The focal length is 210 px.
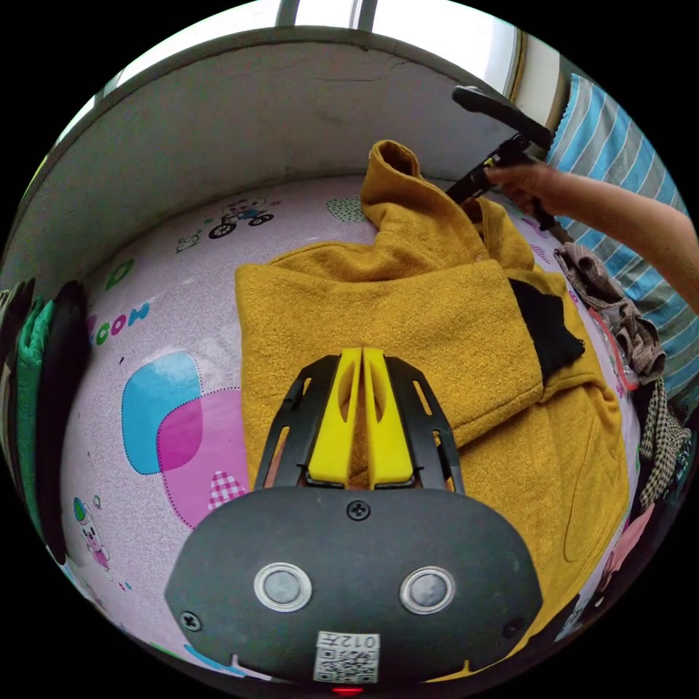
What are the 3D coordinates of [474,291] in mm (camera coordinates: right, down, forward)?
(125, -66, 182)

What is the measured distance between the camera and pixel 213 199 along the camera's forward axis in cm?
39.6

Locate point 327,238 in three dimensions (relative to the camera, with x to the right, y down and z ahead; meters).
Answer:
(-0.042, -0.201, 0.317)

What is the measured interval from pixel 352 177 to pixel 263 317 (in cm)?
60.9

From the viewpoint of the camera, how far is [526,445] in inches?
6.58

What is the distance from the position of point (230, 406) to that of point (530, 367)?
0.985ft

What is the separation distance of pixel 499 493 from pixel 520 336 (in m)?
0.16

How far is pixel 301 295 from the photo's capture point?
0.658 feet

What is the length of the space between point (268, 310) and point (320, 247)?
4.18 inches

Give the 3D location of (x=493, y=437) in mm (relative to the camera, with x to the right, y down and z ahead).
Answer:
(146, 84, 171)

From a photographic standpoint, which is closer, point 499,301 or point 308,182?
point 499,301

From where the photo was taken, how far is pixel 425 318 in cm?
19.3

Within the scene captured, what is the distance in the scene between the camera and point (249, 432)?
0.473 ft

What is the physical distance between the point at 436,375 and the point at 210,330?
0.869 ft

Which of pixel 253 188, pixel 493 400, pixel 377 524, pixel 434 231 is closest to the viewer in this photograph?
pixel 377 524

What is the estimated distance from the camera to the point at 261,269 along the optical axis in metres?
0.20

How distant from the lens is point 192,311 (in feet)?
0.77

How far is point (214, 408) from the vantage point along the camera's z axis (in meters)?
0.18

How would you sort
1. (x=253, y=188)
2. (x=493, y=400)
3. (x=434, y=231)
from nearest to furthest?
(x=493, y=400) < (x=434, y=231) < (x=253, y=188)

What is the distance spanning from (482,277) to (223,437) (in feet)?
1.03

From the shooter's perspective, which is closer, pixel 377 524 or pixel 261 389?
pixel 377 524

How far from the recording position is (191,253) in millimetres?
296
